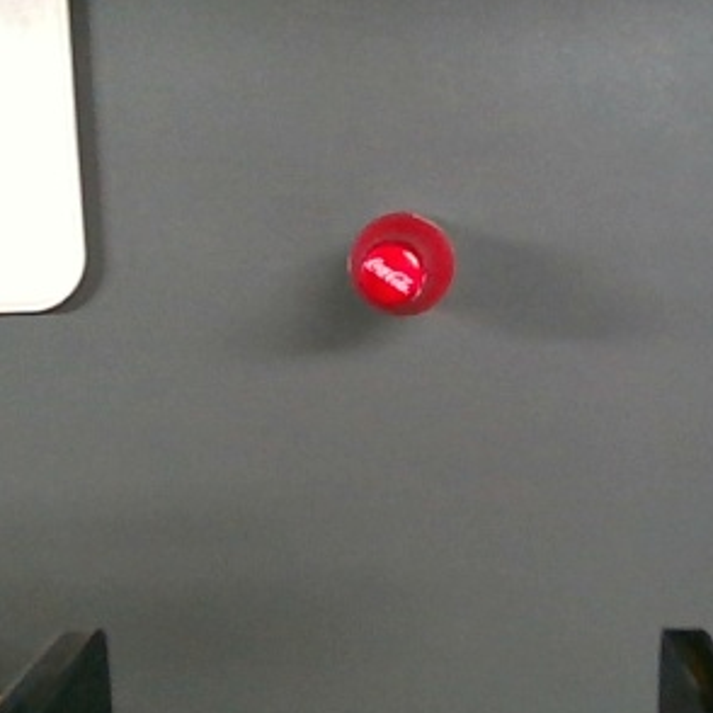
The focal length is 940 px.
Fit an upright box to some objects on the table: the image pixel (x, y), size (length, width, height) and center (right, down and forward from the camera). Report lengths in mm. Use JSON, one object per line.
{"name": "red bottle", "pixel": [401, 263], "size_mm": [45, 44, 163], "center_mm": [26, -52, 485]}

